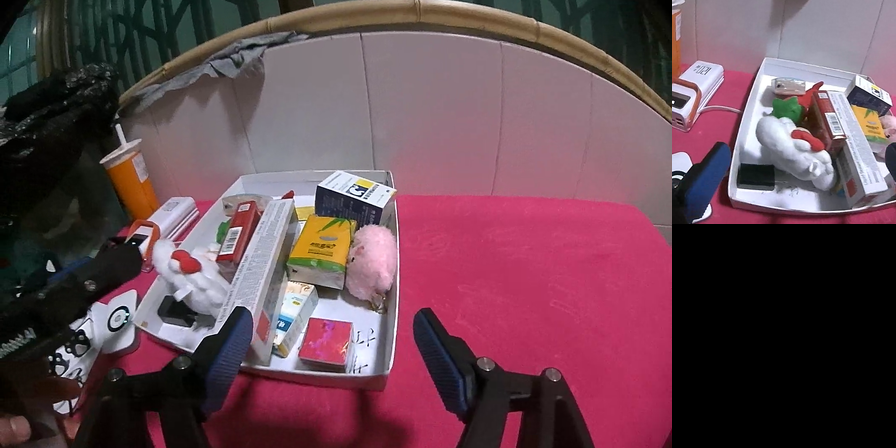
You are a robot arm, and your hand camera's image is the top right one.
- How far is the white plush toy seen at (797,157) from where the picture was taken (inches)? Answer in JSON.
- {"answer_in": 7.0}
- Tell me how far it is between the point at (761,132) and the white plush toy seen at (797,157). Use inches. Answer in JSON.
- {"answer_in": 1.7}
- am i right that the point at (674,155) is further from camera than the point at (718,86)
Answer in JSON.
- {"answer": false}
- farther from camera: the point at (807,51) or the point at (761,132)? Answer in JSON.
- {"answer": "point at (807,51)"}
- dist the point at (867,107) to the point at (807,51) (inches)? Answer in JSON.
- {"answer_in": 6.8}
